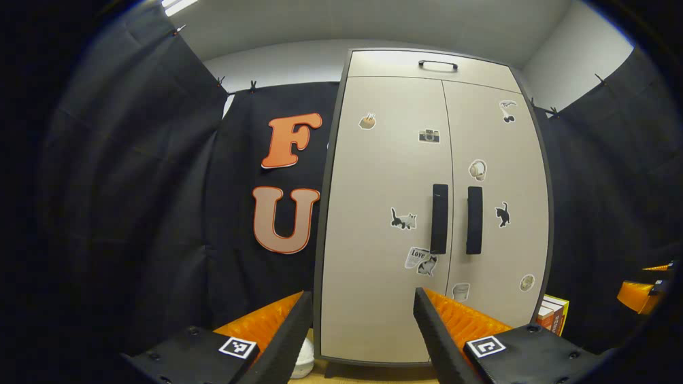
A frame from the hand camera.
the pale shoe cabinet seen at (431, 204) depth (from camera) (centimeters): 37.7
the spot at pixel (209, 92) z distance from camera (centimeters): 83.2
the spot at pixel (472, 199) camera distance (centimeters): 34.0
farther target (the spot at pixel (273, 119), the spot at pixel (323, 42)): spot at pixel (323, 42)
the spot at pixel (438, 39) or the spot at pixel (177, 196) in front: spot at pixel (177, 196)
